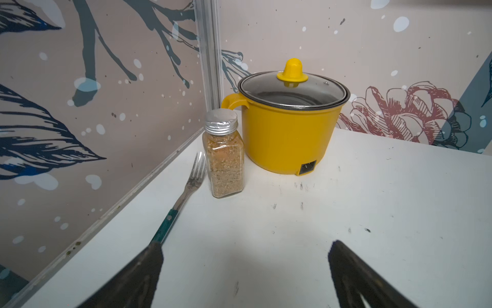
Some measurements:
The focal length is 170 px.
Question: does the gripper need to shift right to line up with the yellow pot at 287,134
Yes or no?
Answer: Yes.

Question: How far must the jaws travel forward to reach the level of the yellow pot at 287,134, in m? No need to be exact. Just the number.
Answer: 0.16

